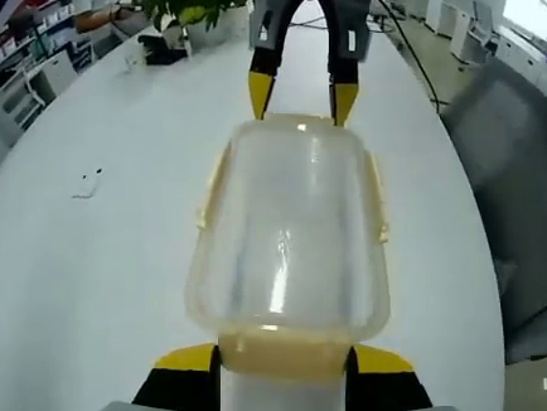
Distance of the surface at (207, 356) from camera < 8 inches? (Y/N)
Y
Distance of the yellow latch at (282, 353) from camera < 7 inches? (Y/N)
Y
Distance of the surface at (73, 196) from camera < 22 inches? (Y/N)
Y
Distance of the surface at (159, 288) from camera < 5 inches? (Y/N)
N
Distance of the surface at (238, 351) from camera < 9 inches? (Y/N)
Y
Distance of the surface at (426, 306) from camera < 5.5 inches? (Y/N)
N
